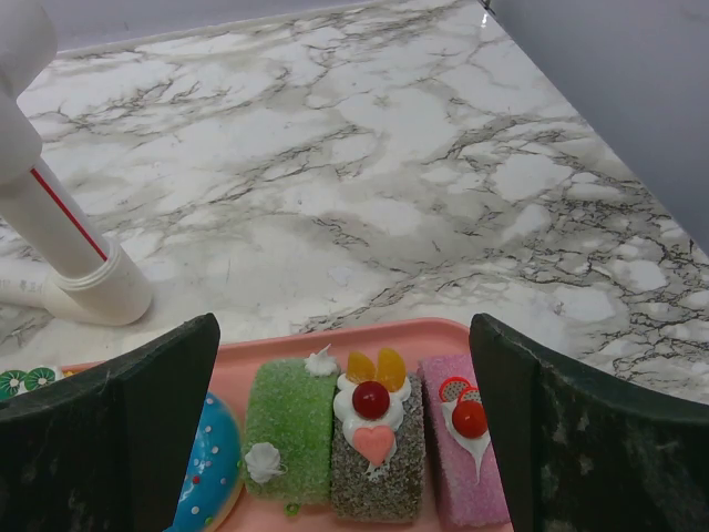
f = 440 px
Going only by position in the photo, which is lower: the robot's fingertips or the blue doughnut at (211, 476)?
The blue doughnut at (211, 476)
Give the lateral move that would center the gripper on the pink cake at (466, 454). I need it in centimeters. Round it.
Right by 5 cm
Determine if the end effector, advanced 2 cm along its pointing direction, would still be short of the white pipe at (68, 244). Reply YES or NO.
YES
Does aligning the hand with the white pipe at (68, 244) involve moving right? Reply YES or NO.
NO
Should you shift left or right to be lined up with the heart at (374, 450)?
Right
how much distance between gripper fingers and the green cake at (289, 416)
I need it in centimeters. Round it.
4 cm
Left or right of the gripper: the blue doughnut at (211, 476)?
Left
